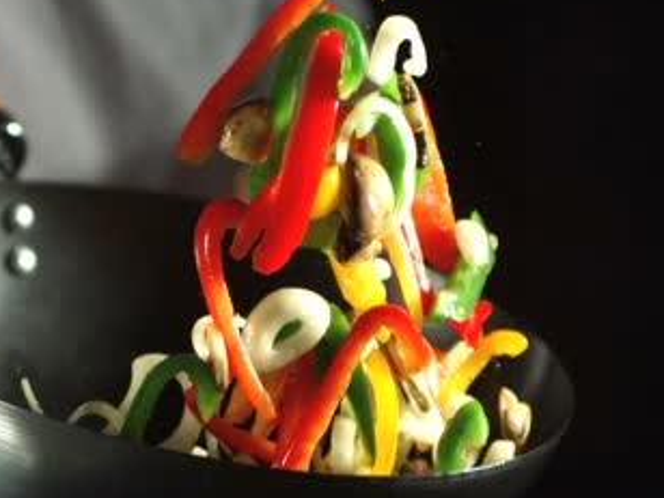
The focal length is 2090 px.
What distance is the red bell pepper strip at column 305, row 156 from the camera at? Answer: Around 790 mm
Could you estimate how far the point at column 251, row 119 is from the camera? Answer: Around 809 mm
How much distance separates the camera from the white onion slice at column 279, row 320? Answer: Around 842 mm
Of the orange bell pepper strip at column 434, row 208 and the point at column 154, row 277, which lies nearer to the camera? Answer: The orange bell pepper strip at column 434, row 208
